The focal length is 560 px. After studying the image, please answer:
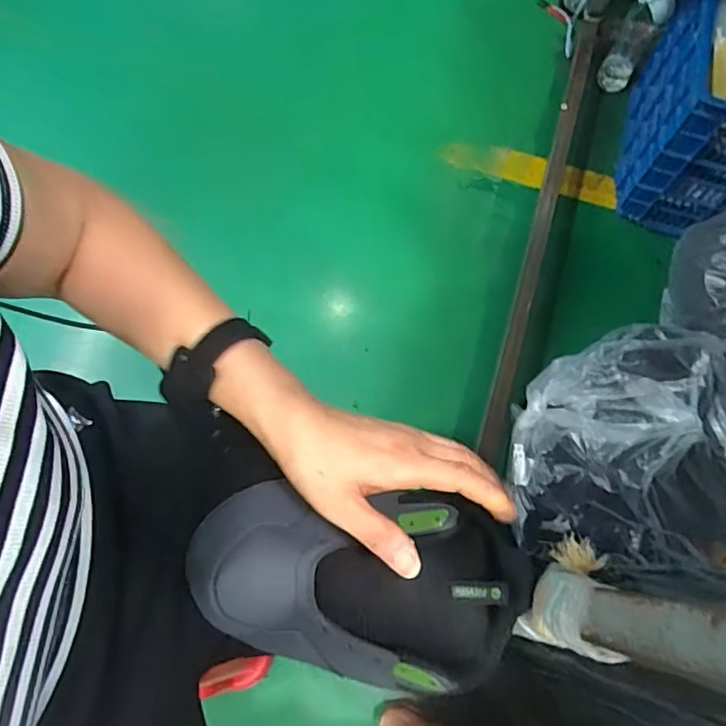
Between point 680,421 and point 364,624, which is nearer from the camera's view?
point 364,624

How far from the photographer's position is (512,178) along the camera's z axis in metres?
1.147

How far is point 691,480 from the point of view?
740 mm

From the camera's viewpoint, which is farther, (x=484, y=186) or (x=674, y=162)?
(x=484, y=186)

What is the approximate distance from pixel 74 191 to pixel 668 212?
41.27 inches

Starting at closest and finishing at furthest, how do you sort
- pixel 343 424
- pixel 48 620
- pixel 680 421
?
pixel 48 620 < pixel 343 424 < pixel 680 421

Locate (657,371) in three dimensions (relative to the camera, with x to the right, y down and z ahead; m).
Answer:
(0.427, 0.013, 0.805)

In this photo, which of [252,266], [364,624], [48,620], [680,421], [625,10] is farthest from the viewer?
[252,266]

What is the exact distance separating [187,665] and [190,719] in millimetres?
37

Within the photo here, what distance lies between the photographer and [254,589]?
405 mm

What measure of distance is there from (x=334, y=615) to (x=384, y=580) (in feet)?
0.146

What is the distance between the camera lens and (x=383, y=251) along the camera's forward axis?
4.289 ft

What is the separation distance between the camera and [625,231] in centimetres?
111.7

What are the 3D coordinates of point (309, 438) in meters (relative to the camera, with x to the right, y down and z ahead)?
(-0.032, 0.046, 0.337)

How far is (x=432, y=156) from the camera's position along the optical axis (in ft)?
3.933

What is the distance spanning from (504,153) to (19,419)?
1095mm

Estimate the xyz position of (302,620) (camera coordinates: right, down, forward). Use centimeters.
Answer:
(-4.4, 18.8, 40.5)

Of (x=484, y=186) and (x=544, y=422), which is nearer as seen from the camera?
(x=544, y=422)

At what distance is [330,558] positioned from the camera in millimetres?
405

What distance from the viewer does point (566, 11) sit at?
4.051 ft

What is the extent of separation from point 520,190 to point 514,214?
0.169ft

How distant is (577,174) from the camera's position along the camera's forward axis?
1153 millimetres

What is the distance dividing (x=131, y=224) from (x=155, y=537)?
23.6 centimetres
